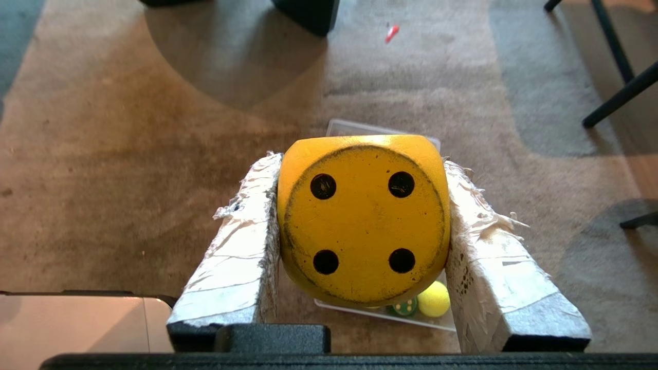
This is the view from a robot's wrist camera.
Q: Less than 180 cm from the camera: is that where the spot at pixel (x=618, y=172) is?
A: yes
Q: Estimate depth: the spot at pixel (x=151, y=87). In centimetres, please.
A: 86.6
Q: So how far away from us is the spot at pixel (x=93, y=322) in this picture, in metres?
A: 0.427
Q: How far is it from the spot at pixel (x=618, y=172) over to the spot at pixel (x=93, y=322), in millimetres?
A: 1092
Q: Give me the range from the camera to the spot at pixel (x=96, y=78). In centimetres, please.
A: 87.6
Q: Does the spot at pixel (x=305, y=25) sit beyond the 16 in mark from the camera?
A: yes
